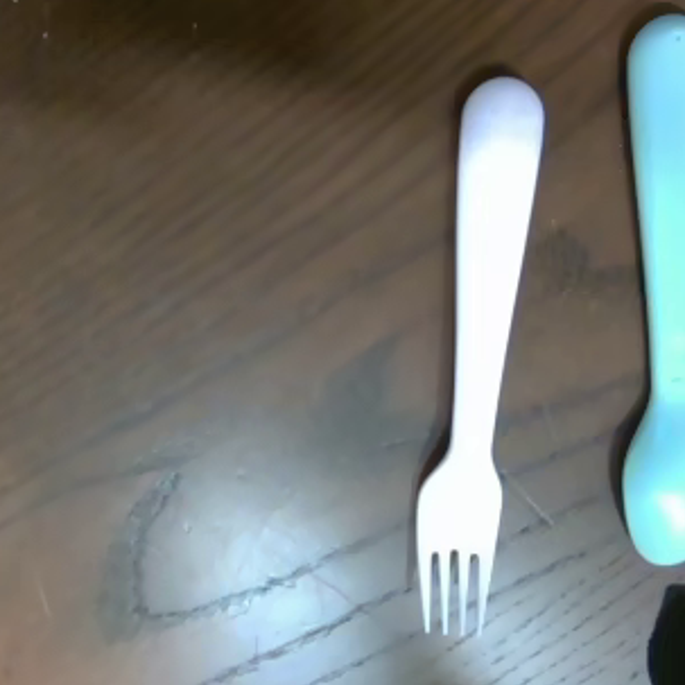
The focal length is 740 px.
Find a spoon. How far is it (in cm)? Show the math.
Location: (679, 475)
Endpoints: (678, 14), (678, 561)
Size in the image = 561 - 14 = 547 px
True size ≈ 15.4 cm
Depth = focal length · true size / size in the image = 740 · 15.4 / 547 = 20.8 cm
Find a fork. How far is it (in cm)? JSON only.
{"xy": [503, 120], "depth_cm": 19.1}
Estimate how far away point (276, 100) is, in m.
0.197
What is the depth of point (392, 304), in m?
0.210
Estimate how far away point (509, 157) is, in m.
0.193
